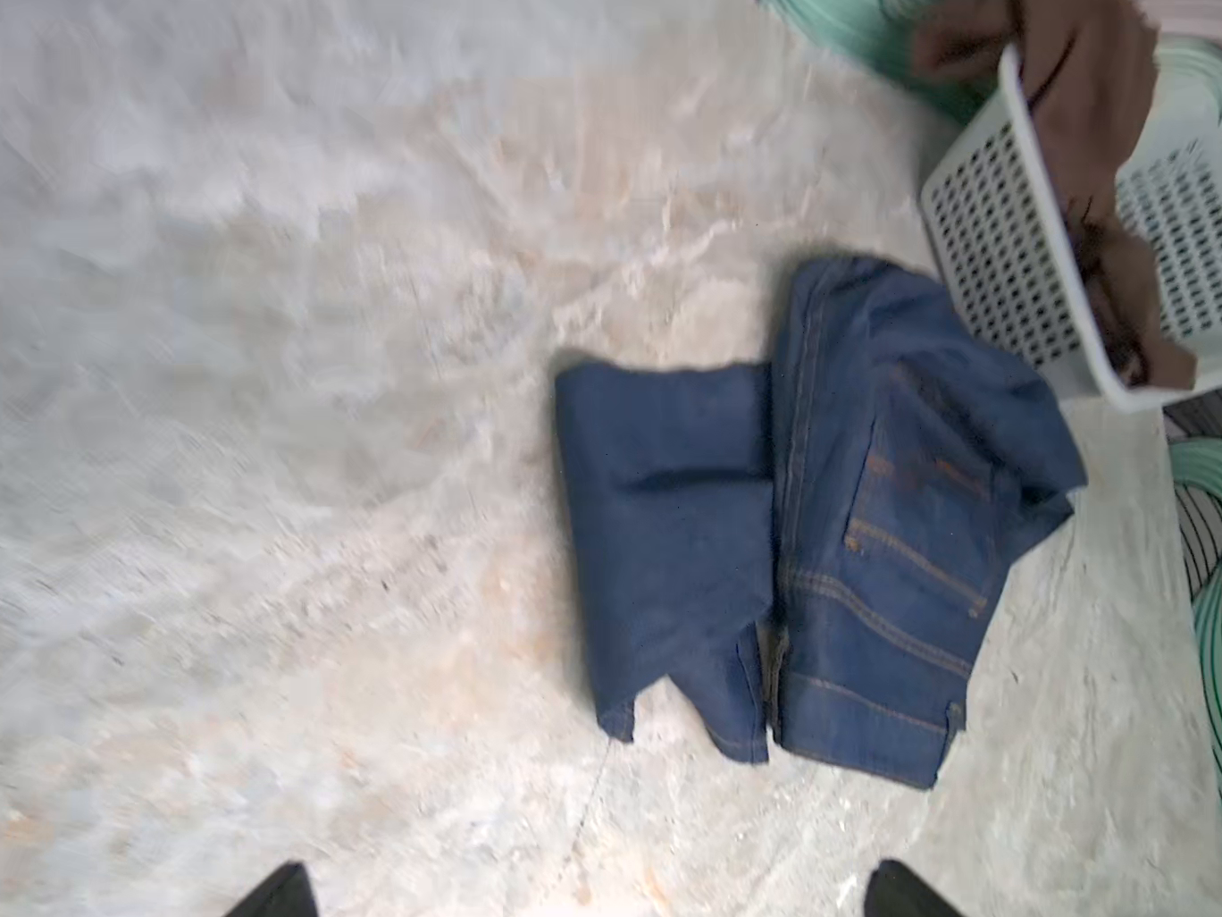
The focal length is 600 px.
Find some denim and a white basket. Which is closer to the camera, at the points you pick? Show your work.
Denim: pixel (820, 499), depth: about 35.4 cm
White basket: pixel (992, 216), depth: about 45.8 cm
Compare the depths: 35.4 < 45.8
Closer: denim
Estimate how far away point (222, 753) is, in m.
0.256
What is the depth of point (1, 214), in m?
0.255
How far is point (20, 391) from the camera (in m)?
0.249
